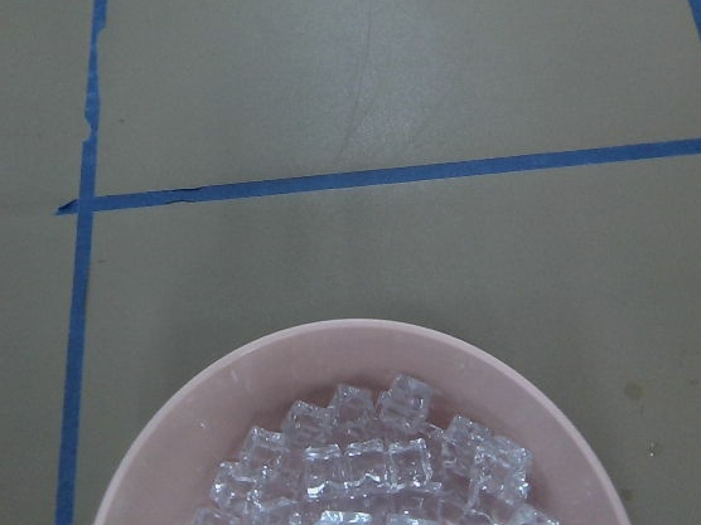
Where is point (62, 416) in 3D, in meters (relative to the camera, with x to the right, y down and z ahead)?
(-0.163, 0.087, 0.327)

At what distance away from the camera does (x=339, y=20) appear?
0.397 meters

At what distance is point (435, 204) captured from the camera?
355 millimetres

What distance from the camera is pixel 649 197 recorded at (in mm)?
352

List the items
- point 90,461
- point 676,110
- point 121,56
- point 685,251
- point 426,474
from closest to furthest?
point 426,474 < point 90,461 < point 685,251 < point 676,110 < point 121,56

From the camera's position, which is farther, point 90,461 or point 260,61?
point 260,61

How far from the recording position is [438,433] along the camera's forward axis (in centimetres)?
27.5

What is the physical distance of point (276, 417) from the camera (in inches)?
11.44

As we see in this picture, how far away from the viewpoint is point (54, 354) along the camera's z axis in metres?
0.338

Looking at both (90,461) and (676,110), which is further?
(676,110)

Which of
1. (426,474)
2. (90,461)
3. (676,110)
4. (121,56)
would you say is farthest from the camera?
(121,56)

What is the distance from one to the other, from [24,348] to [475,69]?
32.8cm

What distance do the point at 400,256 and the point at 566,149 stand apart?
125mm

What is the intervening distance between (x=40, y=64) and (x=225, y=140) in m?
0.146

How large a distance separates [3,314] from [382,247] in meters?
0.231

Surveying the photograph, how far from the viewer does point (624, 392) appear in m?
0.319

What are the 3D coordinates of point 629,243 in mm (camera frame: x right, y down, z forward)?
(164, -11, 344)

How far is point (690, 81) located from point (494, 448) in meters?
0.273

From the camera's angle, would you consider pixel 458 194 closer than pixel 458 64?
Yes

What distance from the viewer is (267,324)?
338mm

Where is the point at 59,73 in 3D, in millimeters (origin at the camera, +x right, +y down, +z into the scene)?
(-198, -129, 395)

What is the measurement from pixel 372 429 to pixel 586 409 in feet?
0.402

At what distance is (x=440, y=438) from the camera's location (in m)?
0.275
